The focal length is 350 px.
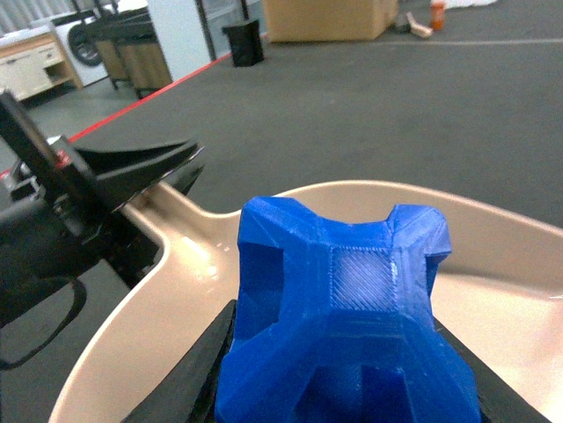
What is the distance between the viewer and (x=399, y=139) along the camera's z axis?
726mm

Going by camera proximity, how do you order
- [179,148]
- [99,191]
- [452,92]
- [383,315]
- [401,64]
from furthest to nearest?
[401,64] > [452,92] > [179,148] > [99,191] > [383,315]

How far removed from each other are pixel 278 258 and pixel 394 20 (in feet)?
5.290

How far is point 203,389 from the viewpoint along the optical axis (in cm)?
6.4

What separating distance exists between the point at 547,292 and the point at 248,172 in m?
0.571

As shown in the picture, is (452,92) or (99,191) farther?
(452,92)

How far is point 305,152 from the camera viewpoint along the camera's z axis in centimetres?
74.1

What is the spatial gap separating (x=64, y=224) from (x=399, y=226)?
21.0 centimetres

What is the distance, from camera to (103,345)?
15.1 centimetres

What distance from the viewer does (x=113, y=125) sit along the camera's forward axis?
99.5cm

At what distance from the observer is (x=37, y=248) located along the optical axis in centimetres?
20.5

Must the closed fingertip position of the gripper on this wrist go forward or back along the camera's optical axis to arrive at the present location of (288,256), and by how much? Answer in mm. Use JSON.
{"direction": "back", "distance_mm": 34}

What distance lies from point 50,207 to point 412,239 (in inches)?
8.53

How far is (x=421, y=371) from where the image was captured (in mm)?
61

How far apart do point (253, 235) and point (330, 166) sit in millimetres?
625

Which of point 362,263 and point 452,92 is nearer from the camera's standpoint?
point 362,263

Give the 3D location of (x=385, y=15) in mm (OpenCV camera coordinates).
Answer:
(362, -750, 1291)

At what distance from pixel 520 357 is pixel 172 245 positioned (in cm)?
19.8

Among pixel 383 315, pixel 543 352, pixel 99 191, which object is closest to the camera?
pixel 383 315

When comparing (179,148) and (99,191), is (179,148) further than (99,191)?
Yes

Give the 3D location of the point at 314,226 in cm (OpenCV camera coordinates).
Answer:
(0.5, 0.2, 7.0)

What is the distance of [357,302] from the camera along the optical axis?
0.060 m

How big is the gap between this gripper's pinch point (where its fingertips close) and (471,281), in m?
0.151

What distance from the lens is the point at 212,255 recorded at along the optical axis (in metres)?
0.213

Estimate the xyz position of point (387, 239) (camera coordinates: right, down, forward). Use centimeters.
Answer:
(1.9, 0.4, 6.8)

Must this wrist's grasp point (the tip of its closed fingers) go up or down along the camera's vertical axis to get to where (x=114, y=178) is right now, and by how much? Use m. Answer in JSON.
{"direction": "up", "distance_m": 0.048}

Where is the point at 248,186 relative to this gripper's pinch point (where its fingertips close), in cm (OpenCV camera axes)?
(-8.2, -8.4, 56.1)
